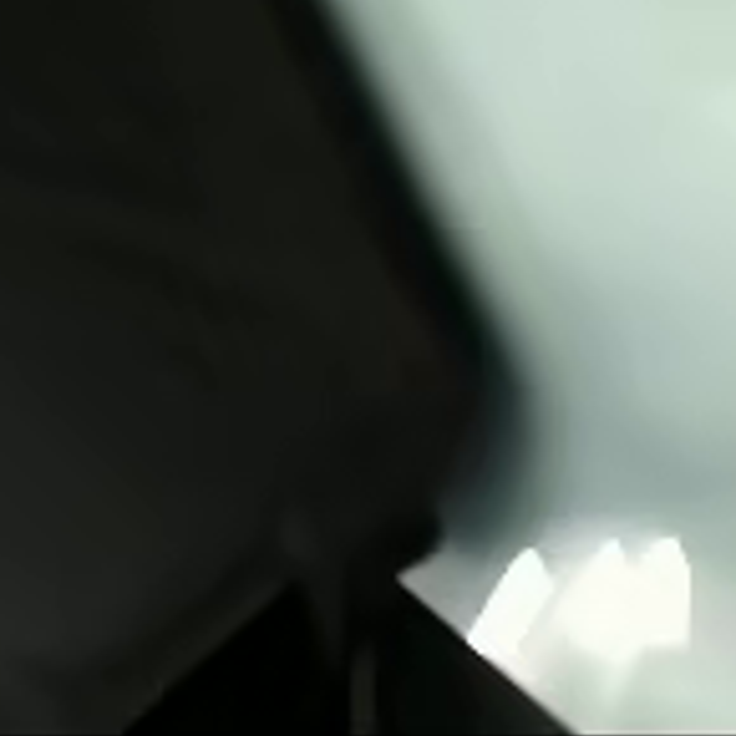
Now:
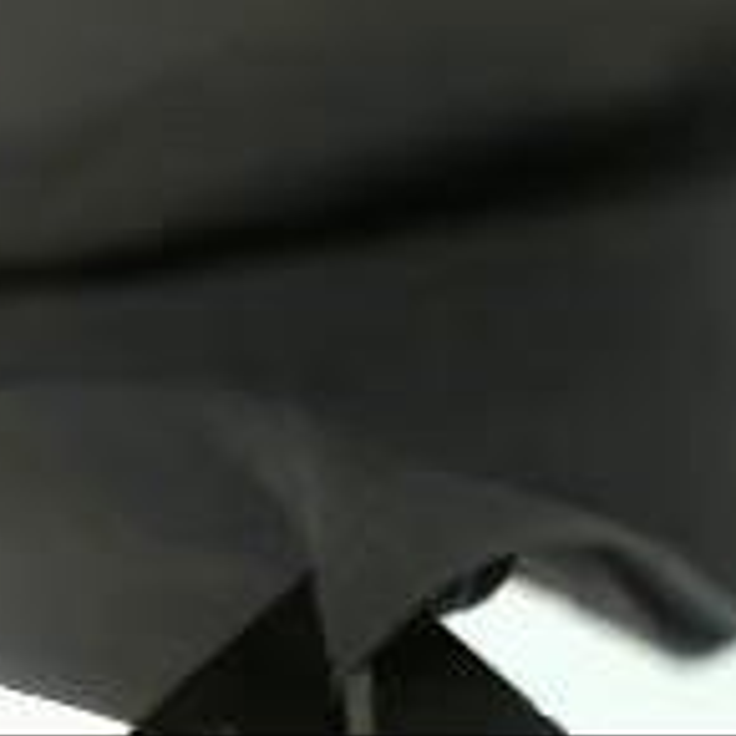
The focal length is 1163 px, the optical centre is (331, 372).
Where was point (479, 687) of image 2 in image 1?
on the gripper
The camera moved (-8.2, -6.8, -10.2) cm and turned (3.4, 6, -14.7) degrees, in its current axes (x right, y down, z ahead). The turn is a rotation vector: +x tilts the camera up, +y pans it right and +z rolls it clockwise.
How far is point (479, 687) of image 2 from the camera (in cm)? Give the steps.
Same point in image 1: it moves with the camera, so can't triangulate
Depth by eye ≈ 14.3 cm
